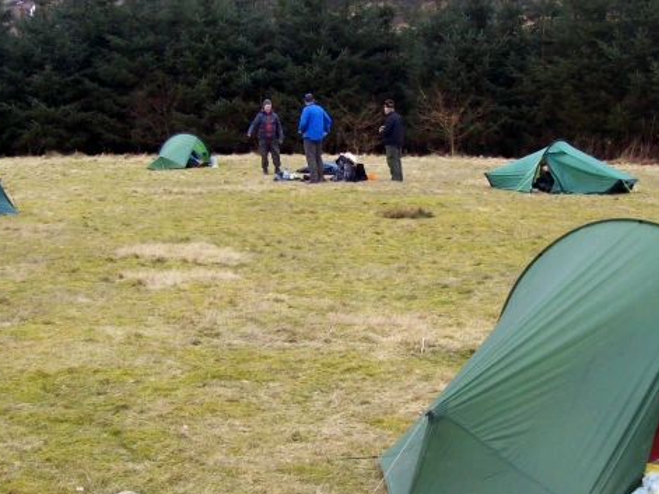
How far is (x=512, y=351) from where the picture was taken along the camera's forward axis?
4.65 m

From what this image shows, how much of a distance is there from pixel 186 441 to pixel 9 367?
1.99 m

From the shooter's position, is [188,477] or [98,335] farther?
[98,335]

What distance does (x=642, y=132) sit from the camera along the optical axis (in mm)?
26613

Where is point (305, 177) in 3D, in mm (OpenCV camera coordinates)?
(-451, -1337, 17530)

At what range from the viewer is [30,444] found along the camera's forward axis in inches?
202

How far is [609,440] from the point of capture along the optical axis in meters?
4.27

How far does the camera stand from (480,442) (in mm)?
4348

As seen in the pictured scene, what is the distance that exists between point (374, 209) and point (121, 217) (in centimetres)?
371

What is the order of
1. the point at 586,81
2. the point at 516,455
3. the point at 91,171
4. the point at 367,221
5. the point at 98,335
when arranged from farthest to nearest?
the point at 586,81, the point at 91,171, the point at 367,221, the point at 98,335, the point at 516,455

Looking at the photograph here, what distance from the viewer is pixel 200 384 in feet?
20.1

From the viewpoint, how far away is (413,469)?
4.32 metres

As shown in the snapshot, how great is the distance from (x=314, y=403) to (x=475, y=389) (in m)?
1.54

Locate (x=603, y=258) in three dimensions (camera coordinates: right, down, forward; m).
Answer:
(1.51, 0.06, 4.98)

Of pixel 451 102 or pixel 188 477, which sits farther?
pixel 451 102

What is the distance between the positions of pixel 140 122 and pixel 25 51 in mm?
4116

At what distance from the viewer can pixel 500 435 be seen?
14.3ft

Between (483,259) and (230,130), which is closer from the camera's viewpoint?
(483,259)

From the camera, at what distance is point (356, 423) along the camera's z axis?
17.8 ft

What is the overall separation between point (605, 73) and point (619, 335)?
80.0 feet

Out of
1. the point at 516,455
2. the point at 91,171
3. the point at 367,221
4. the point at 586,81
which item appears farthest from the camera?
the point at 586,81

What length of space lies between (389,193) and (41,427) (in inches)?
417

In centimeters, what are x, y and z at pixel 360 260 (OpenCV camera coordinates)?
(34, 16, 1013)
